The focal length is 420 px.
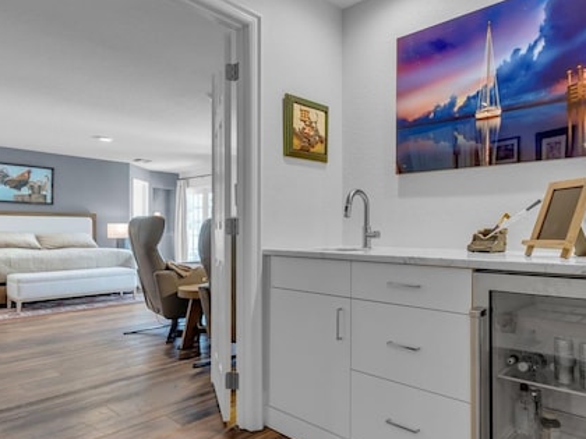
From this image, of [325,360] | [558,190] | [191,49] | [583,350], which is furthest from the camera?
[191,49]

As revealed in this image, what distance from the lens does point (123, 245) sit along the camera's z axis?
8518 millimetres

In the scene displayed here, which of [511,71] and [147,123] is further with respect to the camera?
[147,123]

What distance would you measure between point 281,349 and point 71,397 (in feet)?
4.70

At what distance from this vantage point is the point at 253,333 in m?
2.10

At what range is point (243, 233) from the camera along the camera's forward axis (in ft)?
6.92

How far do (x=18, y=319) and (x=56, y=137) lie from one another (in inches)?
107

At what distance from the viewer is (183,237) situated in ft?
31.2

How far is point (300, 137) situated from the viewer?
2.31 m

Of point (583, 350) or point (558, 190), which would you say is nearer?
point (583, 350)

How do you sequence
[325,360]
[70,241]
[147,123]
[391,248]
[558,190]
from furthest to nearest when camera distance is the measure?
1. [70,241]
2. [147,123]
3. [391,248]
4. [325,360]
5. [558,190]

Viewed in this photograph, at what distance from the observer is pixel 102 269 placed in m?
6.22

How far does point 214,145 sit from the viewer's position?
290 cm

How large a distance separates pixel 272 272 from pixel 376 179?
0.82 meters

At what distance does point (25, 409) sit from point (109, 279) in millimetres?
3883

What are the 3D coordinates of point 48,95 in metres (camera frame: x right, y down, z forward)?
(-2.42, -1.23, 4.52)

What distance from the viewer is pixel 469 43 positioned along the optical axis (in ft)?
6.63

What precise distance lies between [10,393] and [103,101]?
3037 mm

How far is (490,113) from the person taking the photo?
194 cm

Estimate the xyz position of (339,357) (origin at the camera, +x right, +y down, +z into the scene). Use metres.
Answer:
(0.21, 0.60, 1.78)

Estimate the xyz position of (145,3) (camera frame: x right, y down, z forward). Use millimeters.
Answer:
(-879, -1309, 2726)

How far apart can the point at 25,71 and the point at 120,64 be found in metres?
0.87

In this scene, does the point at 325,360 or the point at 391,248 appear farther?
the point at 391,248
